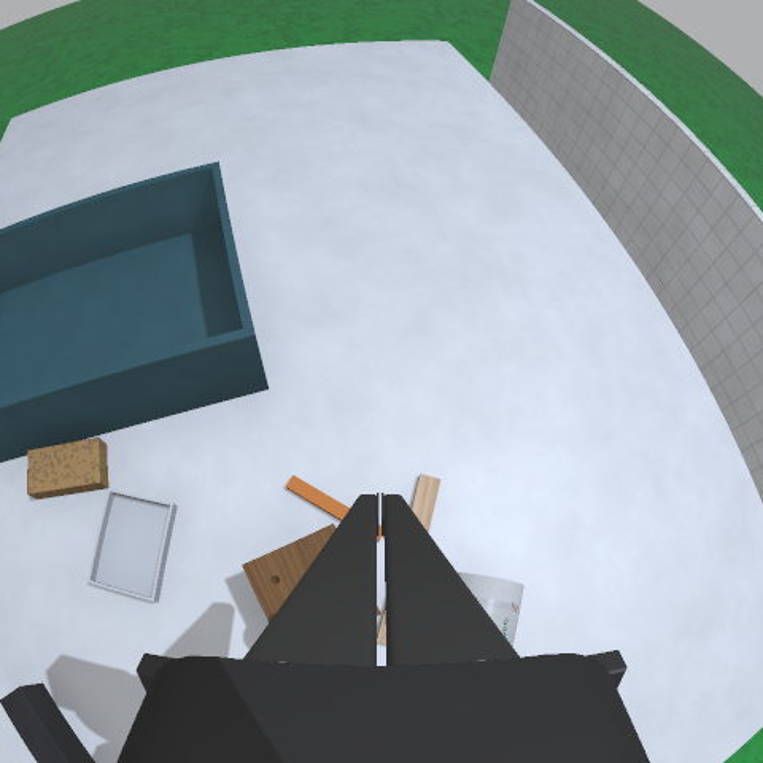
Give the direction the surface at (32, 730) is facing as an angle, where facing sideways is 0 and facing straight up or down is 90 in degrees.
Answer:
89
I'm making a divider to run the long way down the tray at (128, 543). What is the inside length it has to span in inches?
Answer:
3
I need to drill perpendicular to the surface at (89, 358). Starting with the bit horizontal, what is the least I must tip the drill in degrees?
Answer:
90
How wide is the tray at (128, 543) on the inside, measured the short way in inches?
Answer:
2
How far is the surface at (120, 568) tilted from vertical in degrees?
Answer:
90
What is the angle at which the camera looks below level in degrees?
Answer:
62
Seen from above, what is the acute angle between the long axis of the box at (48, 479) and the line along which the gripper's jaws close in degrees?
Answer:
14
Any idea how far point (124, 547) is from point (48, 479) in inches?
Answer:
4
